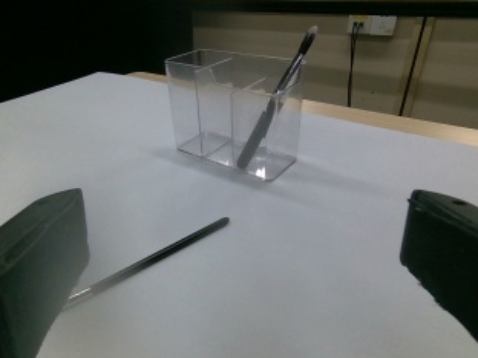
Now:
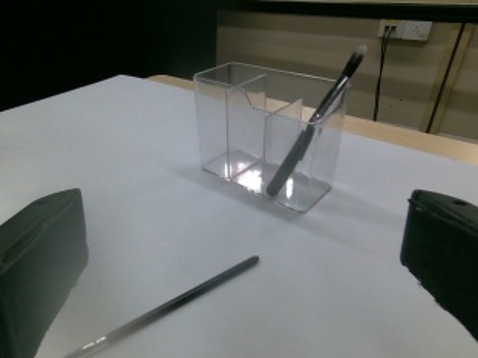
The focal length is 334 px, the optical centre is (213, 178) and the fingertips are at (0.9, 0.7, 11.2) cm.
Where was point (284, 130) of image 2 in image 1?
[249, 107]
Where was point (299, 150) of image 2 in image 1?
[263, 124]
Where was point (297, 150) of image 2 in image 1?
[262, 124]
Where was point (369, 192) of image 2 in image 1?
[332, 162]
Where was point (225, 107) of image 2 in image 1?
[195, 88]
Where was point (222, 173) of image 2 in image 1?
[196, 152]
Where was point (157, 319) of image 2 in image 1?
[137, 272]
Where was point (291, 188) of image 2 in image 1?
[259, 161]
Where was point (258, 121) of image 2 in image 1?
[224, 99]
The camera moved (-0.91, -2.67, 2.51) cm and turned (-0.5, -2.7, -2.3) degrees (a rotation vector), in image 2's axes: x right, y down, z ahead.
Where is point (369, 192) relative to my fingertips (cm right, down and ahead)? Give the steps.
Match in image 1: (332, 162)
Lens distortion: small
Without the rotation = (332, 162) rotated by (0.5, 2.7, 2.3) degrees = (351, 164)
Disparity in y = 164 − 192 = -28 px
Pixels from centre = 164 − 178 = -14 px
Depth = (focal length × move down − pixels from centre × move ahead) ÷ disparity = (334 × (-2.67) − (-14) × 2.51) ÷ (-28) = (-891.78 − (-35.14)) ÷ (-28) = -856.64 ÷ (-28) = 30.6 cm
Right of the camera = (x − centre x) × depth ÷ focal length = (369 − 213) × 30.6 ÷ 334 = 14.3 cm
Down from the camera = (y − centre y) × depth ÷ focal length = (192 − 178) × 30.6 ÷ 334 = 1.3 cm
From the fingertips = (right, down, depth) − fingertips = (14.3, 1.3, 30.6) − (0.9, 0.7, 11.2) = (13.4, 0.6, 19.4) cm
Between the fingers? no
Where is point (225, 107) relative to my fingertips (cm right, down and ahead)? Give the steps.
Match in image 1: (195, 88)
Lens distortion: small
Without the rotation = (195, 88) rotated by (0.5, 2.7, 2.3) degrees = (214, 85)
Disparity in y = 85 − 107 = -22 px
Pixels from centre = 85 − 178 = -93 px
Depth = (focal length × move down − pixels from centre × move ahead) ÷ disparity = (334 × (-2.67) − (-93) × 2.51) ÷ (-22) = (-891.78 − (-233.43)) ÷ (-22) = -658.35 ÷ (-22) = 29.9 cm
Right of the camera = (x − centre x) × depth ÷ focal length = (225 − 213) × 29.9 ÷ 334 = 1.1 cm
Down from the camera = (y − centre y) × depth ÷ focal length = (107 − 178) × 29.9 ÷ 334 = -6.4 cm
From the fingertips = (right, down, depth) − fingertips = (1.1, -6.4, 29.9) − (0.9, 0.7, 11.2) = (0.2, -7.1, 18.7) cm
Between the fingers? no
